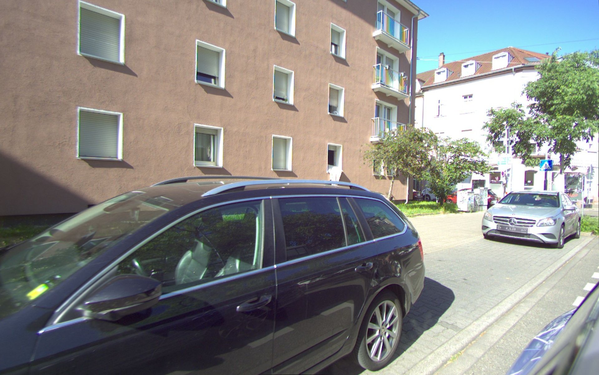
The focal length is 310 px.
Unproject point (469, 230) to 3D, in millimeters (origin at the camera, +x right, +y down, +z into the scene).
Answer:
(5700, 1458, 10170)

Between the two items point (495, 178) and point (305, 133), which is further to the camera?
point (495, 178)

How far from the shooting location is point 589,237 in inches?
375

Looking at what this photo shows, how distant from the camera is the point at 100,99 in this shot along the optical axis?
28.8 ft

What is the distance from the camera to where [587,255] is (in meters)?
6.99

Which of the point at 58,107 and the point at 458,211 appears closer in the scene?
the point at 58,107

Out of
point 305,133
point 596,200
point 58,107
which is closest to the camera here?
point 58,107

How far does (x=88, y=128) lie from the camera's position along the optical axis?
888cm

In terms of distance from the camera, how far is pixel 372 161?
17270 millimetres

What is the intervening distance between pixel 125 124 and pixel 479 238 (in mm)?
10680

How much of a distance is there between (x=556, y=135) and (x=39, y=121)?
16.5 meters

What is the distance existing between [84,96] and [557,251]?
41.2 ft

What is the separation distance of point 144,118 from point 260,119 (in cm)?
433

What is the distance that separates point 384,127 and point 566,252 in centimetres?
1207

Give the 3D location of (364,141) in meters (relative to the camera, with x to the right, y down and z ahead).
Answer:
(3.70, -2.19, 16.68)

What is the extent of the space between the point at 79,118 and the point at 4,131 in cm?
156

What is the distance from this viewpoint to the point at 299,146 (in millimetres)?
13669

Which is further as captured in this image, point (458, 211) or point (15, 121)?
point (458, 211)

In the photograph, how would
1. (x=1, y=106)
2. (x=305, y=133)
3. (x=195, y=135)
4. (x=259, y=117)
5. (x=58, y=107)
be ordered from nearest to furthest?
(x=1, y=106), (x=58, y=107), (x=195, y=135), (x=259, y=117), (x=305, y=133)

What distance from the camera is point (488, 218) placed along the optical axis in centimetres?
859

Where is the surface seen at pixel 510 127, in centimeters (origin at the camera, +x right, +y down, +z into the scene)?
(841, -214, 1212)

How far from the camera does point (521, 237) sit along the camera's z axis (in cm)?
801

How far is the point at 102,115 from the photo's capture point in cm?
907
